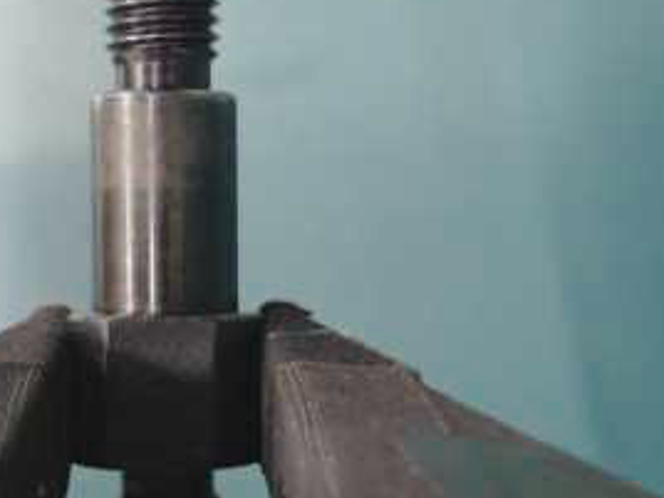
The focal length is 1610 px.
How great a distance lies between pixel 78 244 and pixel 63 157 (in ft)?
0.070

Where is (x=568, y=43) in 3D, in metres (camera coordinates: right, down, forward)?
(0.049, -0.042, 0.339)

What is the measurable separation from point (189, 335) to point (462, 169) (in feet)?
0.595

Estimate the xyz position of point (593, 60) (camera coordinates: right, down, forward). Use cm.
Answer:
(5.3, -3.8, 33.7)

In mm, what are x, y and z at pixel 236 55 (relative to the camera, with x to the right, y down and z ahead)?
(-20, -41, 344)

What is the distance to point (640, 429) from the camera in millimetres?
294

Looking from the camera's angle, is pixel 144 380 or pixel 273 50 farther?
pixel 273 50

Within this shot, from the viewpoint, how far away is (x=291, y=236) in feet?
1.049

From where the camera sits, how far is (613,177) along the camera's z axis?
0.322 m

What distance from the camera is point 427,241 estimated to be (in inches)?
12.51

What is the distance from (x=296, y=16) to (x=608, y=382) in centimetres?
10.6

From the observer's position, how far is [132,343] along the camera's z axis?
0.150 metres

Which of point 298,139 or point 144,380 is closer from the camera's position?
point 144,380

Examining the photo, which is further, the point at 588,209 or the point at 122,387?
the point at 588,209

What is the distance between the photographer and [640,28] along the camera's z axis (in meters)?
0.339

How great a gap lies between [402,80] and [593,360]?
0.074 m

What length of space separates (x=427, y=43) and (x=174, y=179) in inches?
7.67

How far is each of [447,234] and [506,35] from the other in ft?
0.162

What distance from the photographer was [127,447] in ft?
0.489

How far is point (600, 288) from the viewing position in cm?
31.0

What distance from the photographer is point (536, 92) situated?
1.095ft
